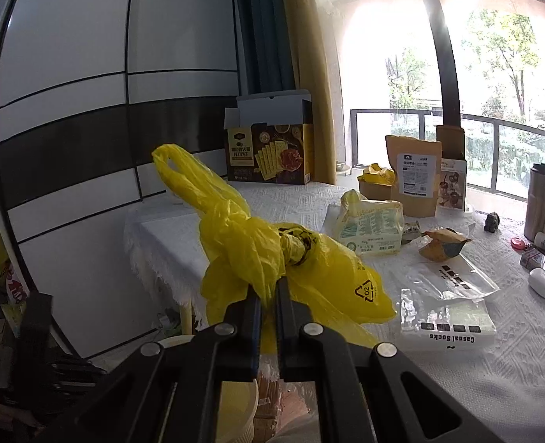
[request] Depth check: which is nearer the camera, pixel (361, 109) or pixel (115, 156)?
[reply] Pixel (115, 156)
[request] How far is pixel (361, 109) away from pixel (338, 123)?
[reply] 0.310 m
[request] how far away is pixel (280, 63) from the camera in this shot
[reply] 0.785 m
